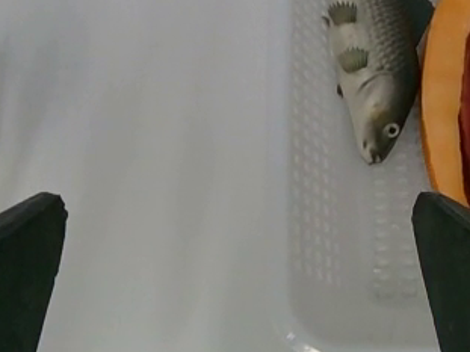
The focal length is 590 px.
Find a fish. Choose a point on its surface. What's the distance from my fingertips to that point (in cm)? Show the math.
Where the fingertips would meet: pixel (237, 203), depth: about 14.9 cm
Fish: pixel (378, 11), depth: about 40.1 cm
Ahead = object depth - fingertip depth = 40.1 - 14.9 = 25.2 cm
Right of the fingertips: about 8.9 cm
Down from the fingertips: about -9.6 cm
Total distance = sqrt(ahead^2 + right^2 + down^2) = sqrt(25.2^2 + 8.9^2 + (-9.6)^2) = 28.4 cm
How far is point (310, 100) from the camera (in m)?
0.380
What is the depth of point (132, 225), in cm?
46.2
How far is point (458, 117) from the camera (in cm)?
38.7
